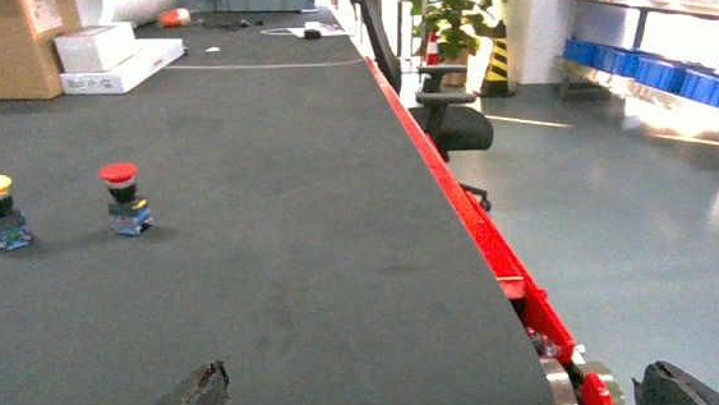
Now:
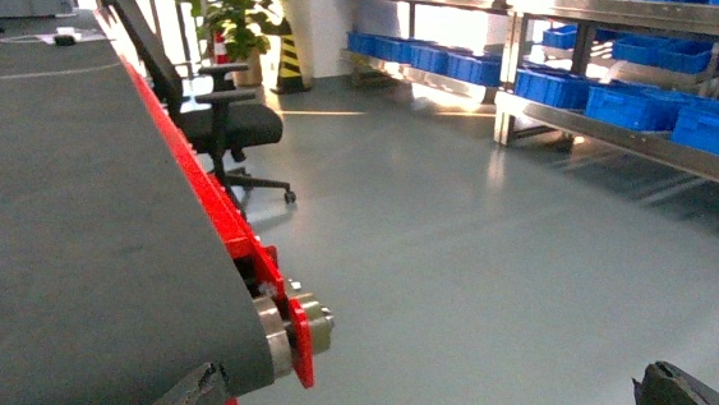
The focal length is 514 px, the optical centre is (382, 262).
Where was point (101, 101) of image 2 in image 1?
[349, 97]
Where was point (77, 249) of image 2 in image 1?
[345, 257]
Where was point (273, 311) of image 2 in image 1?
[563, 377]
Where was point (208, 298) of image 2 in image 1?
[490, 347]
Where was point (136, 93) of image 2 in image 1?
[379, 91]
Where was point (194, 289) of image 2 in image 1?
[472, 332]
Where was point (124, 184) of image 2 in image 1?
[381, 190]
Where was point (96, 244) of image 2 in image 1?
[363, 255]
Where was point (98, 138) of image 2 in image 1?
[351, 136]
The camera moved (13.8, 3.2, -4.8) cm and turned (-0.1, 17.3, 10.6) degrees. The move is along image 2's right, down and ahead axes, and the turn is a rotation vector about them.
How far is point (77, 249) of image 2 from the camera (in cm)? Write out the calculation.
In image 1: (345, 257)
Lens distortion: small
Without the rotation = (345, 257) rotated by (0.1, -17.3, -10.6) degrees = (181, 278)
Parallax in x = 181 − 77 = 104 px
Pixels from centre = 181 − 382 = -201 px
Depth = (focal length × move right − pixels from centre × move ahead) / parallax = (514 × 13.8 − (-201) × (-4.8)) / 104 = (7093.2 − 964.8) / 104 = 6128.4 / 104 = 58.9 cm
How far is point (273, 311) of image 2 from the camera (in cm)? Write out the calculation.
In image 1: (563, 377)
Lens distortion: small
Without the rotation = (563, 377) rotated by (0.1, -17.3, -10.6) degrees = (418, 350)
Parallax in x = 418 − 273 = 145 px
Pixels from centre = 418 − 382 = 36 px
Depth = (focal length × move right − pixels from centre × move ahead) / parallax = (514 × 13.8 − 36 × (-4.8)) / 145 = (7093.2 − (-172.8)) / 145 = 7266 / 145 = 50.1 cm
